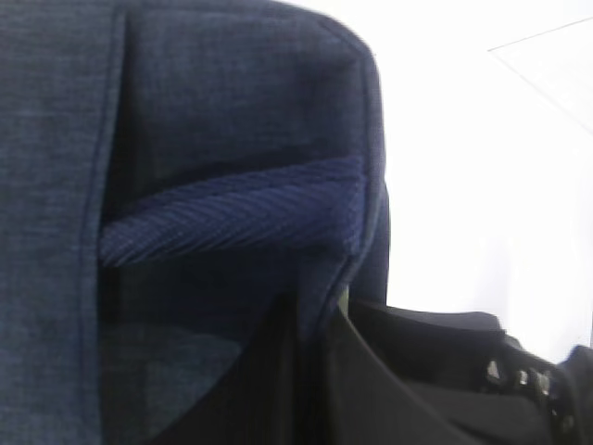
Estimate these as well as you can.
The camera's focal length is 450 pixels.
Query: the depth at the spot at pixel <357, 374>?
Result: about 8.0 centimetres
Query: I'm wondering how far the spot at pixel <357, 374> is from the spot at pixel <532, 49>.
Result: about 57.1 centimetres
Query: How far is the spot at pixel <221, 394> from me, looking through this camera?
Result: about 7.4 centimetres
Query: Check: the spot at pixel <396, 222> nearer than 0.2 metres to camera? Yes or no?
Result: no
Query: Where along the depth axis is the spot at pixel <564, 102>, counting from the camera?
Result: about 62.3 centimetres
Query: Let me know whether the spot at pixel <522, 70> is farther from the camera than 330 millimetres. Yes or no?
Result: yes
